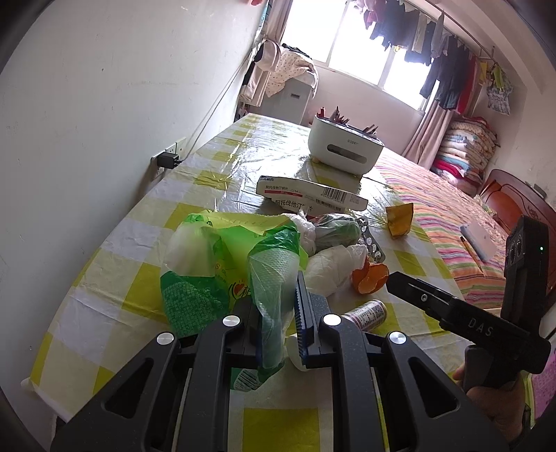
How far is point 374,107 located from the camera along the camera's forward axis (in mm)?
2295

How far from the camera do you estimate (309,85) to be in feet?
5.766

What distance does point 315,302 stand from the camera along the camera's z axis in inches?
3.69

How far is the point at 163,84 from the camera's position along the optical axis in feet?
1.543

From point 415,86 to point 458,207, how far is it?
94.71 inches

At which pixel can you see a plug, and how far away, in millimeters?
(166, 160), 620 millimeters

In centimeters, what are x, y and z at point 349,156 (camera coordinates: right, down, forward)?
(18.7, -19.1, 52.7)

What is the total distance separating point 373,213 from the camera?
0.419 metres

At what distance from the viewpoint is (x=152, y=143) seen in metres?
0.550

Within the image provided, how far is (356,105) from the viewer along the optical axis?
2.307 m

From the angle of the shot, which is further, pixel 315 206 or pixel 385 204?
pixel 385 204

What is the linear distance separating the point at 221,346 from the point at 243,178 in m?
0.340

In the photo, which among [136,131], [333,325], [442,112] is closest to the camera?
[333,325]

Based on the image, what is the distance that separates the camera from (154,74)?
1.323 feet

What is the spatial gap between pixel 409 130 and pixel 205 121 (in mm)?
2773

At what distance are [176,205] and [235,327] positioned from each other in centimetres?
23.9

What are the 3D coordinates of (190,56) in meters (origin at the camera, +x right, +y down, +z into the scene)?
(-0.312, -0.607, 0.523)

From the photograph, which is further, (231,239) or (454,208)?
(454,208)
